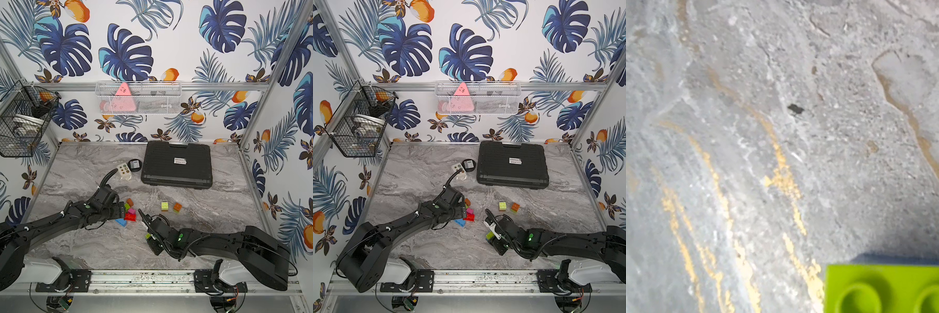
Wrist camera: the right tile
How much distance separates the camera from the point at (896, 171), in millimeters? 118 mm.
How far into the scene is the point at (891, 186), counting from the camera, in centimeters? 11.8 cm.
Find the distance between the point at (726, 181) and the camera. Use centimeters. 14.1 cm.
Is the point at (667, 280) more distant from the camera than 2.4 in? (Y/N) Y.
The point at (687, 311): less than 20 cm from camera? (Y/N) Y.
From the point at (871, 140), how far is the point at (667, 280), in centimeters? 8.2 cm.
